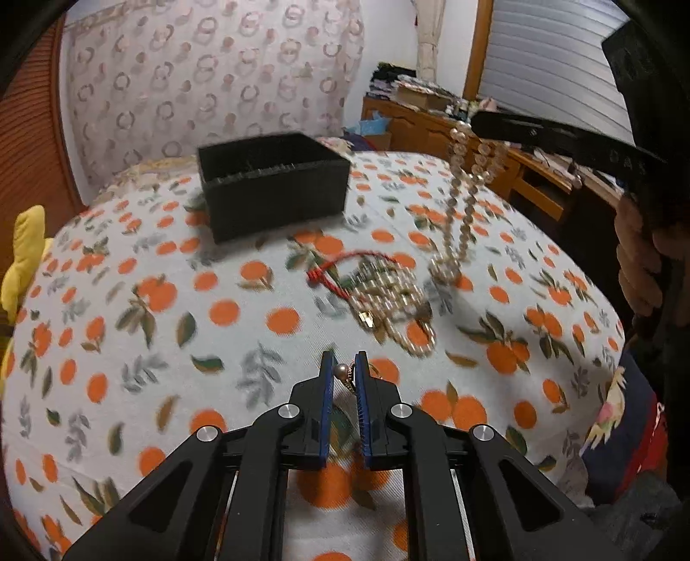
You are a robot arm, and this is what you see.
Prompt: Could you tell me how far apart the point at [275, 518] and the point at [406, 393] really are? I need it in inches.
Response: Around 4.2 inches, point to point.

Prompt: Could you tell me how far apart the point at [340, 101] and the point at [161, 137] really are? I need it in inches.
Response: Around 57.1 inches, point to point.

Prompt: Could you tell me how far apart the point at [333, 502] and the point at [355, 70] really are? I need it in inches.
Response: Around 97.1 inches, point to point.

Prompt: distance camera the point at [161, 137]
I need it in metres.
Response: Somewhere near 1.336 metres.

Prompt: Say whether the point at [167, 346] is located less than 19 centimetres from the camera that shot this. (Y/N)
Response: Y

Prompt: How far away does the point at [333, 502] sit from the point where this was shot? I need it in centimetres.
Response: Looks like 9.5 centimetres.

